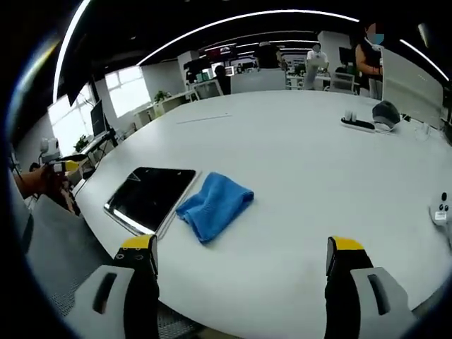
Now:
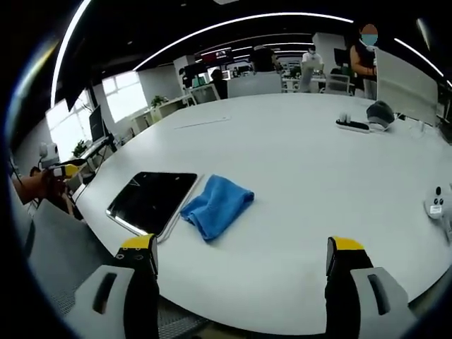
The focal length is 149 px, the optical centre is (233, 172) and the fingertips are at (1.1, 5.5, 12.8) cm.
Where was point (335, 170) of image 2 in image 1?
[340, 170]
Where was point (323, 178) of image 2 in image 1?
[326, 178]
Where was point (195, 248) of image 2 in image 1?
[191, 249]
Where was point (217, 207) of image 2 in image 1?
[214, 207]
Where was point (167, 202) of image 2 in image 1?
[167, 197]
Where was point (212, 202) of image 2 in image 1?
[209, 201]
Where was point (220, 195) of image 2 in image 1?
[217, 194]
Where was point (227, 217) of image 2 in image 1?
[225, 217]
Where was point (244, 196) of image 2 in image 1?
[243, 196]
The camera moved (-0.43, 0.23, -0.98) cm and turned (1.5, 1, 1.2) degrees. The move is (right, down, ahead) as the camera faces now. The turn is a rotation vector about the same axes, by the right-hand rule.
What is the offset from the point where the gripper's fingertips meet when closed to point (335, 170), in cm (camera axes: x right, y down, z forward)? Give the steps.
Match in image 1: (340, 170)
Lens distortion: too large to triangulate
Depth by eye ≈ 22.4 cm
Right of the camera ≈ 18.6 cm
Down from the camera ≈ -0.3 cm
Offset = (right, down, depth) − fingertips = (18.6, -0.3, 22.4) − (1.1, 5.5, 12.8) = (17.5, -5.8, 9.6) cm
Would closing now pinch that exact spot? no
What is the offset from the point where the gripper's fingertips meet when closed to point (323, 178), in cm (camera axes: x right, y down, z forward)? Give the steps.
Match in image 1: (326, 178)
Lens distortion: too large to triangulate
Depth by eye ≈ 21.9 cm
Right of the camera ≈ 15.2 cm
Down from the camera ≈ 1.1 cm
Offset = (right, down, depth) − fingertips = (15.2, 1.1, 21.9) − (1.1, 5.5, 12.8) = (14.1, -4.4, 9.1) cm
Would closing now pinch that exact spot? no
